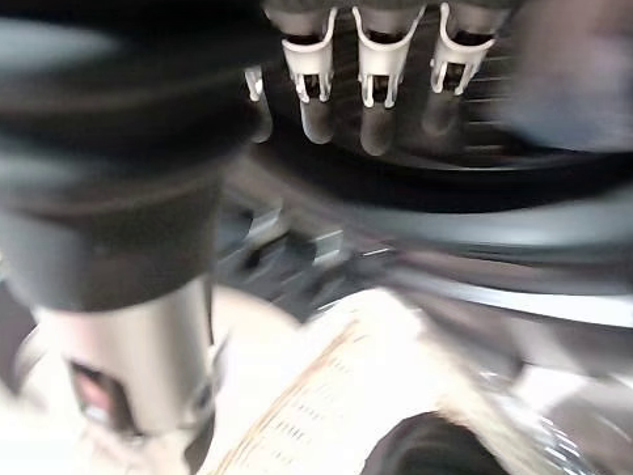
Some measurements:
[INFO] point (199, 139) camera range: 2.6 inches
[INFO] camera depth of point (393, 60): 5.4 inches
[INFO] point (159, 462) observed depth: 4.7 inches
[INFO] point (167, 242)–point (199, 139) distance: 0.8 inches
